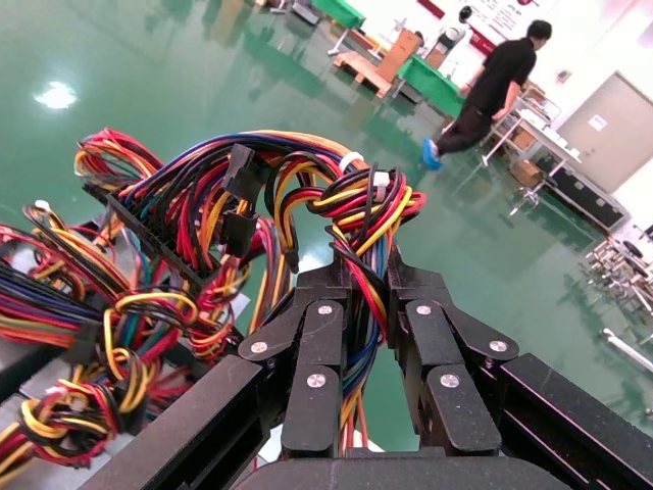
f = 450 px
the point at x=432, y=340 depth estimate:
3.9 inches.
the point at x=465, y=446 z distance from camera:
2.8 inches.
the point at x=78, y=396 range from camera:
7.8 inches.
